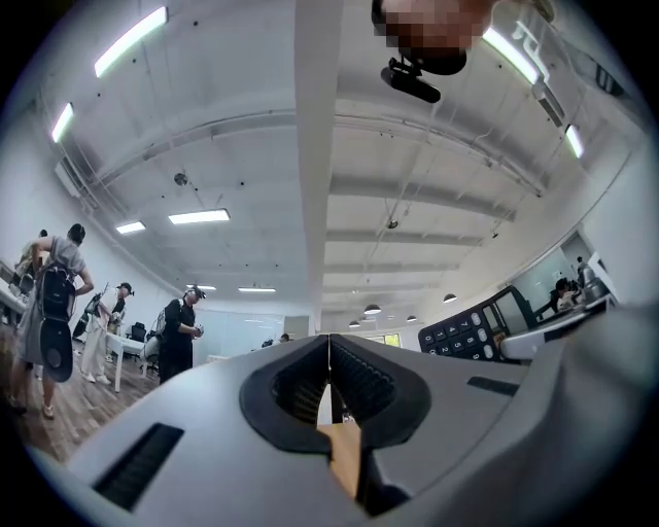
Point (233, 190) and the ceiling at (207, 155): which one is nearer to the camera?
The ceiling at (207, 155).
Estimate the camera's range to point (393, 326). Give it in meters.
7.72 m.
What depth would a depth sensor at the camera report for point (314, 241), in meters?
1.61 m.
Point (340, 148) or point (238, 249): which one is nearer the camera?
Point (340, 148).
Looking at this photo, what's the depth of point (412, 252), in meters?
4.87 m.
